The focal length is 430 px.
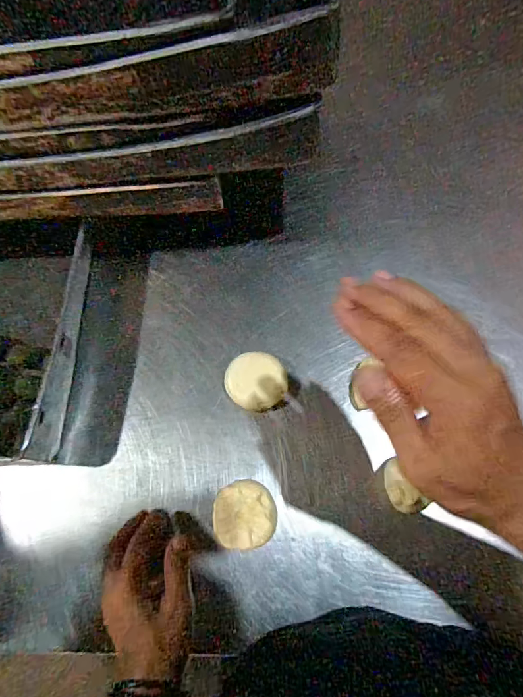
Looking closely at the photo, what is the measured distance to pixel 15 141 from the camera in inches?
14.76

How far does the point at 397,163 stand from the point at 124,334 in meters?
0.819

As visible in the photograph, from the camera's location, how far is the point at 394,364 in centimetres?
21.9

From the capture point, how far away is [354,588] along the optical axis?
0.414m

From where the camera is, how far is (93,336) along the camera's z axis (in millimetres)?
508

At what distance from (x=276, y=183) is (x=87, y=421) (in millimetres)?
358

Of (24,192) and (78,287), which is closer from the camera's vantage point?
(24,192)

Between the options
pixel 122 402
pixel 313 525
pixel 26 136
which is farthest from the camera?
pixel 122 402

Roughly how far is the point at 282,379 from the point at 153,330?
0.560 feet

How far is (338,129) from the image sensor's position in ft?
3.417

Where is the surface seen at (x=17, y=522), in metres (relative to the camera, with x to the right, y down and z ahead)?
(-0.252, 0.180, 0.446)

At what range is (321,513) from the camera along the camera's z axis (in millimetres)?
438

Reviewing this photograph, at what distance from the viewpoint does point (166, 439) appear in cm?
47.4

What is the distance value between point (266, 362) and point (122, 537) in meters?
0.218

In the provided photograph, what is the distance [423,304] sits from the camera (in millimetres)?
247

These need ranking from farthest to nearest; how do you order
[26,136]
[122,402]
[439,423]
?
[122,402] → [26,136] → [439,423]

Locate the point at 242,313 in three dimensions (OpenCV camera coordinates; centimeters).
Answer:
(-2.4, -4.2, 52.9)

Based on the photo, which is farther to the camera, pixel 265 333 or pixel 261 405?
pixel 265 333

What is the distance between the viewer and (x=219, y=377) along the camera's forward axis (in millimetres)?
494

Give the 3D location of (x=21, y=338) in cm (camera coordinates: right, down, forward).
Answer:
(-28.4, -1.2, 51.1)

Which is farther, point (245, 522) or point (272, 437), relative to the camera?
point (272, 437)

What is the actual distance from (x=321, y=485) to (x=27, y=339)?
1.236 ft

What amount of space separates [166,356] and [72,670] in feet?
1.046
